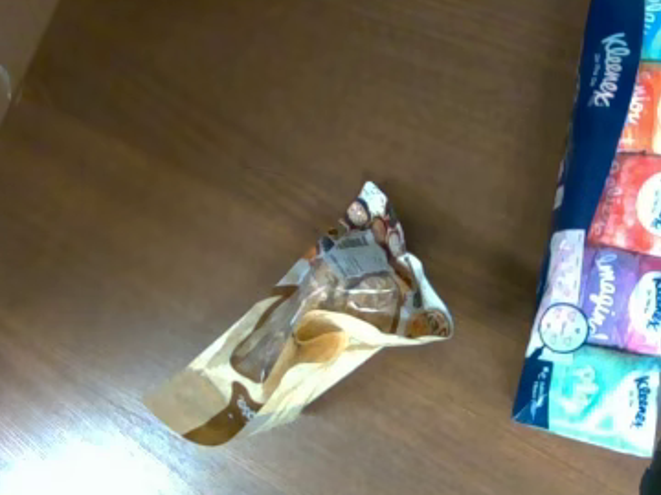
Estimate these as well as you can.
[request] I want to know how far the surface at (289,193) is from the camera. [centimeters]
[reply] 45.6cm
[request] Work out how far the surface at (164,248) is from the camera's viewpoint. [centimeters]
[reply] 48.7cm
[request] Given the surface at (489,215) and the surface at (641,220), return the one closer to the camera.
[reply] The surface at (641,220)
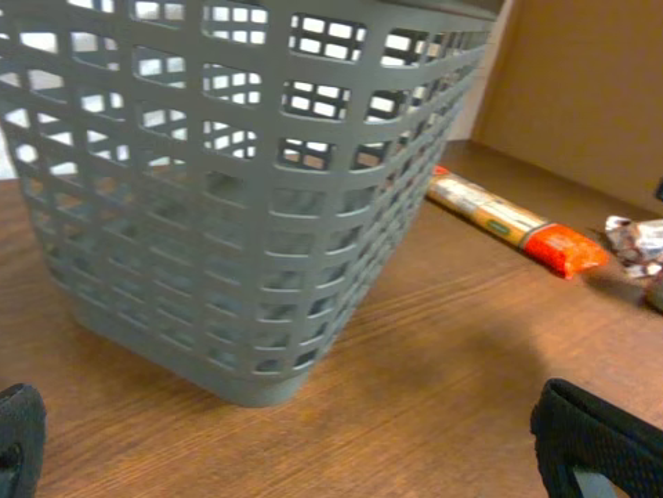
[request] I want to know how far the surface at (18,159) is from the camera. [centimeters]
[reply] 25.2cm
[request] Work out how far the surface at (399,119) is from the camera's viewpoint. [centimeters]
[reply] 19.2cm
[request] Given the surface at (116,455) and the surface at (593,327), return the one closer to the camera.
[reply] The surface at (116,455)
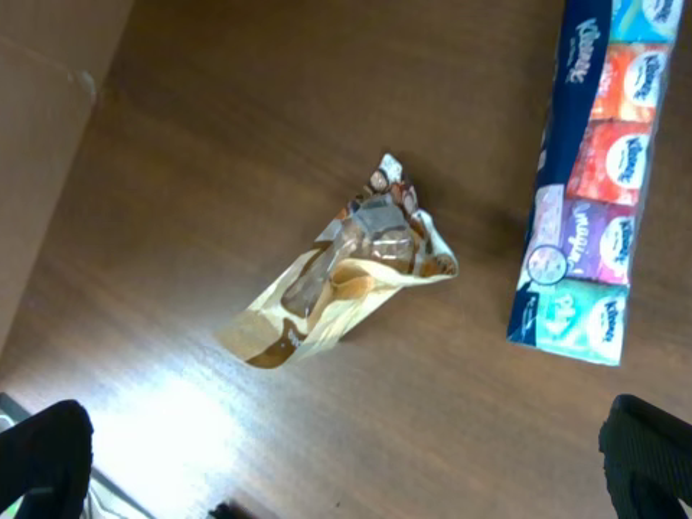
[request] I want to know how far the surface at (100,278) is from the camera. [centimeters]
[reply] 54.1cm
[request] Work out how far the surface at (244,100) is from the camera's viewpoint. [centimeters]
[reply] 48.5cm
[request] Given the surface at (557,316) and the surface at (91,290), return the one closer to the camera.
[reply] The surface at (557,316)
